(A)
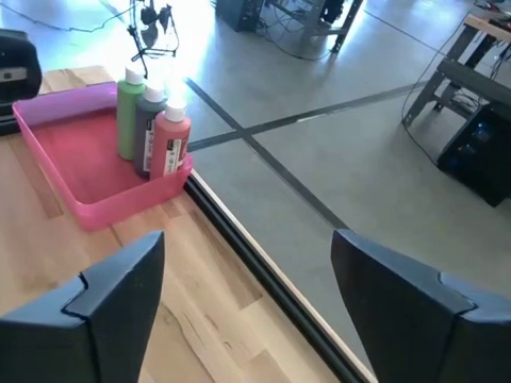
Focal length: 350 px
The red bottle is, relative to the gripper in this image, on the left.
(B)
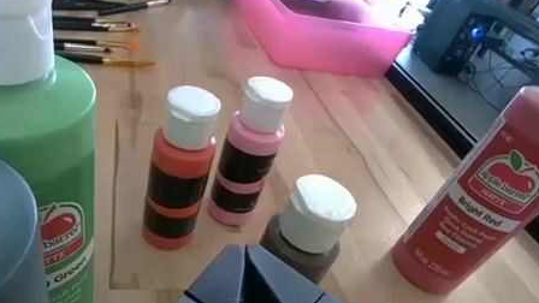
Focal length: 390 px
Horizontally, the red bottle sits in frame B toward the right.
